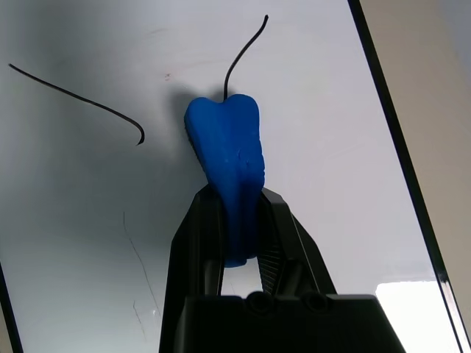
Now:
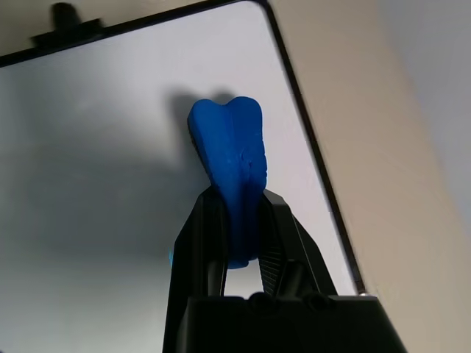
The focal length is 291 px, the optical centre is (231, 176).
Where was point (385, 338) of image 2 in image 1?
on the gripper
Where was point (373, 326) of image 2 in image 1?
on the gripper
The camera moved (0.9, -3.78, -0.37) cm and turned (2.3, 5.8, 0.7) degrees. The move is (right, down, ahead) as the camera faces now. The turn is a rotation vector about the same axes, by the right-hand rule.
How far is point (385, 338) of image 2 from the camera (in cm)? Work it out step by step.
Match in image 1: it moves with the camera, so can't triangulate
Depth ≈ 5.8 cm
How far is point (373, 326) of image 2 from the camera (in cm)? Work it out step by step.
Match in image 1: it moves with the camera, so can't triangulate
Depth ≈ 6.0 cm
